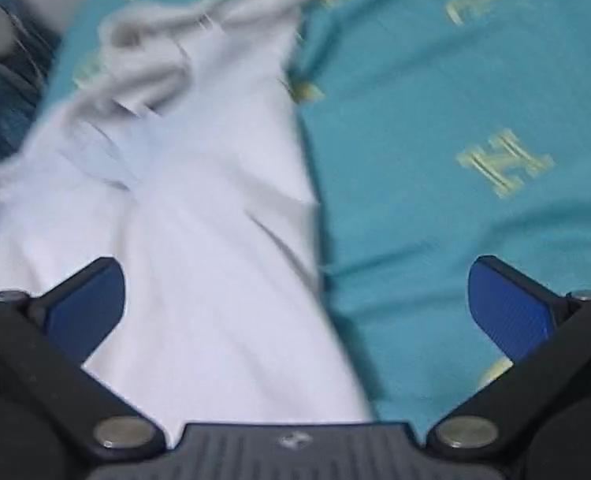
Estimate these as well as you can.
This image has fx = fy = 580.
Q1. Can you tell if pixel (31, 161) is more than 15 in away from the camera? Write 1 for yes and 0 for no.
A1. 1

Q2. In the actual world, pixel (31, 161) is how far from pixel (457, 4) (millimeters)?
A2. Straight line: 486 mm.

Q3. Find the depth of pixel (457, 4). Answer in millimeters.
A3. Maybe 459 mm.

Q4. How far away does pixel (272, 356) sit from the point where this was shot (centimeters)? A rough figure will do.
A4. 31 cm from the camera.

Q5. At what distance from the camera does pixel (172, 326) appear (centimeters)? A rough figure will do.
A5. Approximately 35 cm.

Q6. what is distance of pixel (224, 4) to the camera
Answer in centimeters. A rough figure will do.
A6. Roughly 60 cm from the viewpoint.

